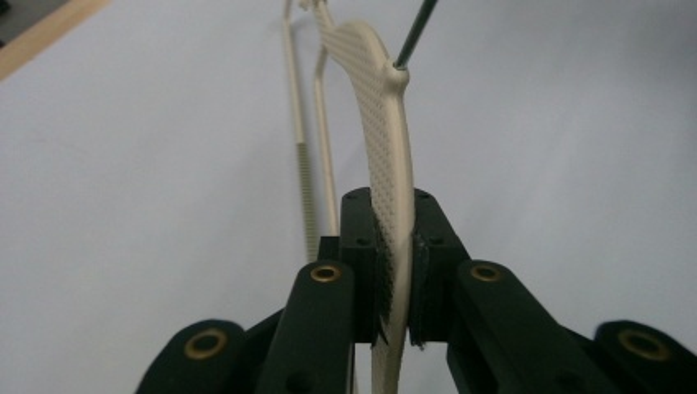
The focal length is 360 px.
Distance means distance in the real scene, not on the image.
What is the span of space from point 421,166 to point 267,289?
111 mm

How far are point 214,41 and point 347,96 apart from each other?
133 mm

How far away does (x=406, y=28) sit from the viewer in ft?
0.864

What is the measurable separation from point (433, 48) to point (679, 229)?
17.6cm

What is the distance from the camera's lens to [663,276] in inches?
6.48

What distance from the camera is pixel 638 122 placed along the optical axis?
0.662 ft

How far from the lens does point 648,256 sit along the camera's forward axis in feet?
0.556

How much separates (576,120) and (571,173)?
0.037 m

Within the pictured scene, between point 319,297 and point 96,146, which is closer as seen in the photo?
point 319,297

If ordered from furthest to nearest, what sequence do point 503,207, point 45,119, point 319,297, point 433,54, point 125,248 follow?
1. point 45,119
2. point 433,54
3. point 125,248
4. point 503,207
5. point 319,297

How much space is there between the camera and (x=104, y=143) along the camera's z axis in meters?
0.256

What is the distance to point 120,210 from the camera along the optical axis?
0.226m

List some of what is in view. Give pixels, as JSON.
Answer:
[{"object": "metal hook", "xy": [416, 32]}]

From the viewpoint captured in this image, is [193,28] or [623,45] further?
[193,28]

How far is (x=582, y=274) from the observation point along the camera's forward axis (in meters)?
0.170

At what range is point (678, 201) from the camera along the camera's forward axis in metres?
0.179

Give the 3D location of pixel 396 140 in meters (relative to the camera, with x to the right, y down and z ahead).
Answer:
(0.010, -0.012, 0.074)

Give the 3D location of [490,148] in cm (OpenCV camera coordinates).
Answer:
(8.3, -2.8, 20.8)
